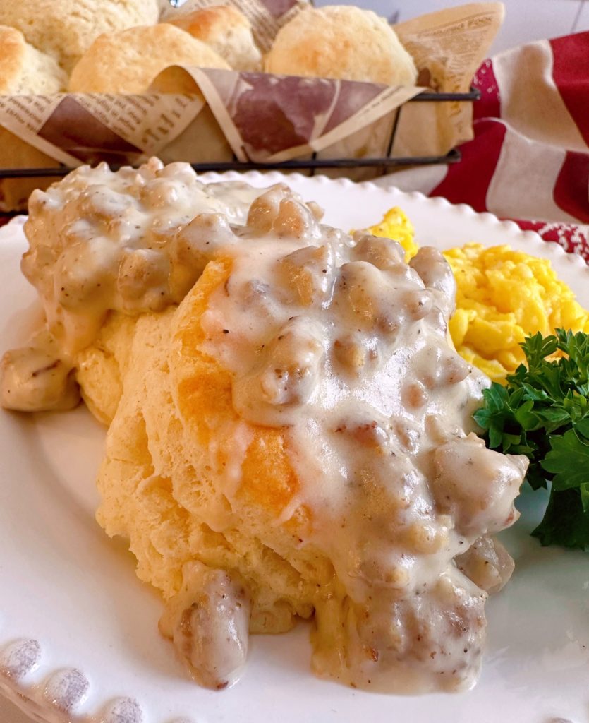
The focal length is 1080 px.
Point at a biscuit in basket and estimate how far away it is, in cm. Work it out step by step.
Location: (138, 59)
Edge pixels: (71, 73), (206, 45)
Size in the image = sqrt((206 - 71)^2 + (73 - 45)^2) = 138 px
Real size ≈ 6.3 cm
Depth = focal length * real size / size in the image = 1080 * 6.3 / 138 = 49.3 cm
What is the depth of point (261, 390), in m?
0.309
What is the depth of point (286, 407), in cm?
31.0
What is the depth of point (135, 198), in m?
0.369
